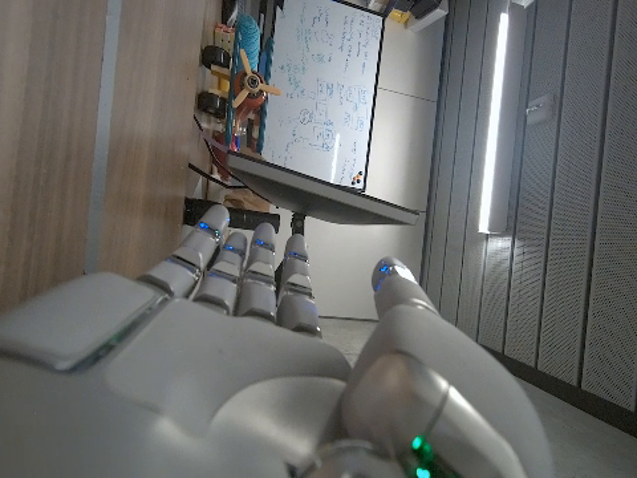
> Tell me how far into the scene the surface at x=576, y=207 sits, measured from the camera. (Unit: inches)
53.7 in from the camera.
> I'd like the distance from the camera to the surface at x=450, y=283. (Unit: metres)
I'd say 2.108 m.
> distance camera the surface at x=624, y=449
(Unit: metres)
It's about 0.986 m away.
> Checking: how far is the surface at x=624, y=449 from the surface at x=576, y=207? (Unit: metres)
0.888 m or so.
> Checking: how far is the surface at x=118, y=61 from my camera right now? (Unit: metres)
Maybe 0.222 m.
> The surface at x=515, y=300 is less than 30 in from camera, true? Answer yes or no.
no
